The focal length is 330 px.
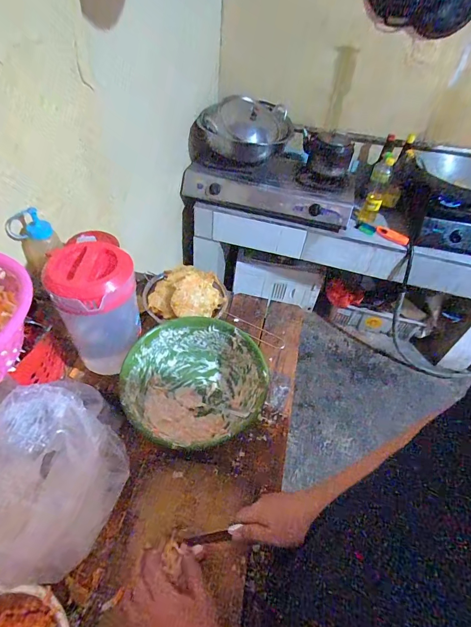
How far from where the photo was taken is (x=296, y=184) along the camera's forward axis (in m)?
1.38

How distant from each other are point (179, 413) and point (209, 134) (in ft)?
3.76

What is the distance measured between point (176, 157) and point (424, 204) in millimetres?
1094

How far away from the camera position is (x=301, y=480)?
1.24m

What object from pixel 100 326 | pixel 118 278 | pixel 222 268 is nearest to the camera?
pixel 118 278

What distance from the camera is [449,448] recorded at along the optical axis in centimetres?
178.4

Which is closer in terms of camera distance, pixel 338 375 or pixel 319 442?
pixel 319 442

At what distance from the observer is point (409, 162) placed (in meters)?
1.53

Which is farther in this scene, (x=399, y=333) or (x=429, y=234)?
(x=399, y=333)

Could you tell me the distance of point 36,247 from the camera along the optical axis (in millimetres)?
676

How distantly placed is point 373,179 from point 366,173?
0.133ft

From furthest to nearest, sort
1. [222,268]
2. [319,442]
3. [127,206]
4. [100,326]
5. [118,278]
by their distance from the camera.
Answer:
[222,268] → [127,206] → [319,442] → [100,326] → [118,278]

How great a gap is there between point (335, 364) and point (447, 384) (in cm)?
59.0

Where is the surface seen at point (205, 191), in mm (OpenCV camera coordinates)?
(-133, -540, 1472)

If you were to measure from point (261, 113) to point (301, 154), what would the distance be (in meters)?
0.23

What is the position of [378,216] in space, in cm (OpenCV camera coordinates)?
(64.9, -43.9, 151.5)

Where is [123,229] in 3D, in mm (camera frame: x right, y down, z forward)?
(-526, -395, 1565)

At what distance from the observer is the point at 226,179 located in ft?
4.59

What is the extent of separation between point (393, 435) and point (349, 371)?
1.095 ft

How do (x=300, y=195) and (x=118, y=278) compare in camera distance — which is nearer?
(x=118, y=278)

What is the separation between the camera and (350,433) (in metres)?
1.41

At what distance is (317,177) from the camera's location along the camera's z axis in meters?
1.53

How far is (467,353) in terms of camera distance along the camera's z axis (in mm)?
1661
